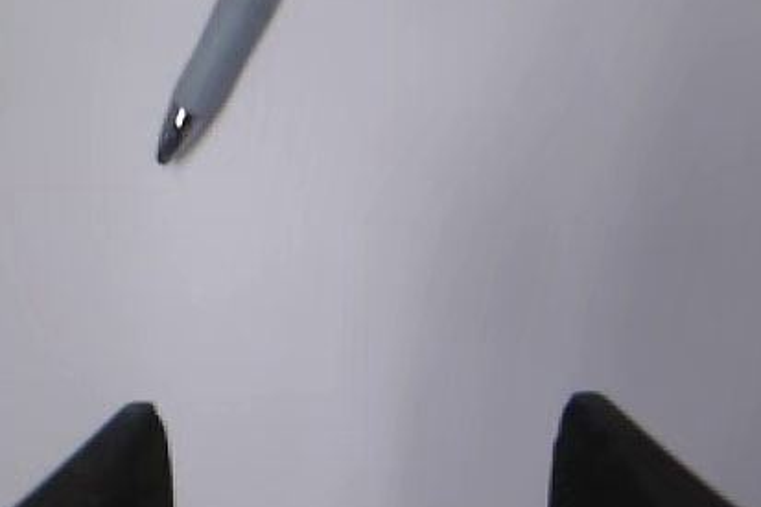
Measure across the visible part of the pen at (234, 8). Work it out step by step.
True size ≈ 1.3 cm
Edge pixels: (218, 0), (266, 24)
Size in the image = √((266 − 218)² + (24 − 0)²) = 54 px
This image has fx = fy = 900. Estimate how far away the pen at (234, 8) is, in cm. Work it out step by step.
Distance = focal length × true size / size in the image = 900 × 1.3 / 54 = 21.7 cm
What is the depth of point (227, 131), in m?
0.238
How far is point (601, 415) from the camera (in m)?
0.111
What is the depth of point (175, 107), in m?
0.228
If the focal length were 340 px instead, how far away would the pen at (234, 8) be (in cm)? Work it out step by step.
Distance = focal length × true size / size in the image = 340 × 1.3 / 54 = 8.2 cm
